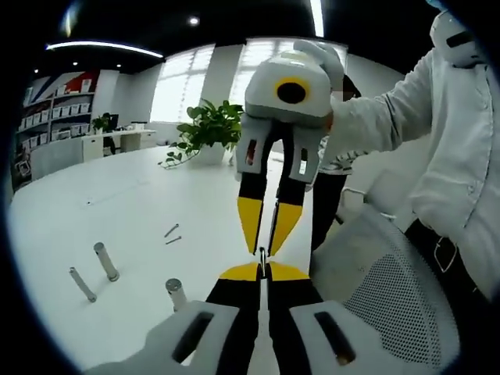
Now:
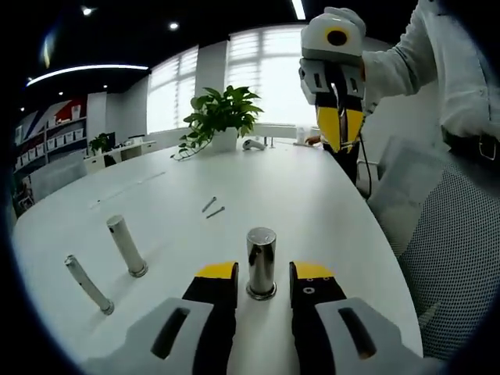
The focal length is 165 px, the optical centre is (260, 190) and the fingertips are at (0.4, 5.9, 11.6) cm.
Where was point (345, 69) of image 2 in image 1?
[298, 134]
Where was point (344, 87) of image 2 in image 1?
[290, 160]
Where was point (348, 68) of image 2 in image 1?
[302, 132]
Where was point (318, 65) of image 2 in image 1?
[262, 126]
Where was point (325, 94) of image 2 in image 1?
[254, 175]
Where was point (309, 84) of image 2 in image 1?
[239, 157]
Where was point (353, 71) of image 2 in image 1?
[308, 138]
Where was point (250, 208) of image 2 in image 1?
[208, 239]
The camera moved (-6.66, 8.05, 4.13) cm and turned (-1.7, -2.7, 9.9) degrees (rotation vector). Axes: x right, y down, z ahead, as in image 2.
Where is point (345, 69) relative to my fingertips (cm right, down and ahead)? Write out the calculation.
In image 1: (298, 134)
Lens distortion: too large to triangulate
Depth ≈ 14.4 cm
Right of the camera ≈ 10.5 cm
Down from the camera ≈ -15.0 cm
Offset = (right, down, depth) − fingertips = (10.5, -15.0, 14.4) − (0.4, 5.9, 11.6) = (10.1, -20.9, 2.8) cm
Would closing now pinch that exact spot? no
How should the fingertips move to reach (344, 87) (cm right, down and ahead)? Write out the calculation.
In image 1: (290, 160)
Lens distortion: too large to triangulate
Depth ≈ 14.9 cm
Right of the camera ≈ 9.9 cm
Down from the camera ≈ -12.3 cm
Offset = (right, down, depth) − fingertips = (9.9, -12.3, 14.9) − (0.4, 5.9, 11.6) = (9.5, -18.2, 3.3) cm
Would closing now pinch that exact spot? no
